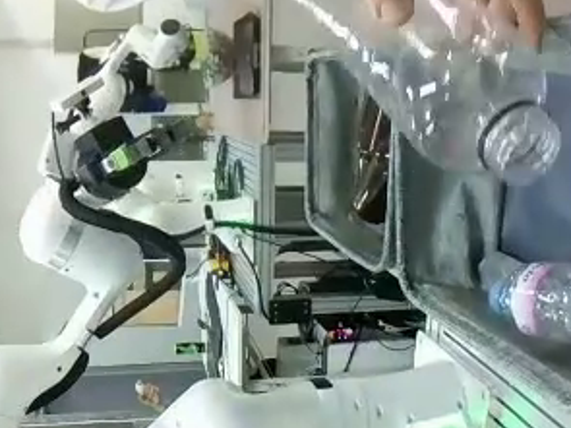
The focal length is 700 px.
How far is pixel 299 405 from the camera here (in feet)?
2.960

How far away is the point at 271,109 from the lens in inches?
82.44

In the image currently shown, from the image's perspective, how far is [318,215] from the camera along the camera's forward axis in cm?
87.7

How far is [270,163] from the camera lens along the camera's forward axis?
2159mm

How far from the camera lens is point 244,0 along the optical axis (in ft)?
7.475

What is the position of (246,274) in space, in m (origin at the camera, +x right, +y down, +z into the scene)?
(-0.127, 0.196, 2.289)

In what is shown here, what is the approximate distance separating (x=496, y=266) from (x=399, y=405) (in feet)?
1.289

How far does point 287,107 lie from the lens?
211.3cm

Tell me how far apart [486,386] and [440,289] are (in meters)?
0.362

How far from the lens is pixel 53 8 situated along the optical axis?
16.659ft

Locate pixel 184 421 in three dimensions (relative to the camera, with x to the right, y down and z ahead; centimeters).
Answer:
(-12.6, 25.8, 84.2)

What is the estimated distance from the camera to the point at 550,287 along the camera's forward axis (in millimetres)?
437

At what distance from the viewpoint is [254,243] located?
2169 mm

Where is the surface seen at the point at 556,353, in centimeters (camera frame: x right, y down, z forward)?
(18.1, 9.0, 43.6)

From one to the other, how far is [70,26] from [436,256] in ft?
16.635

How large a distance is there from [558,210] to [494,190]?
0.082 m
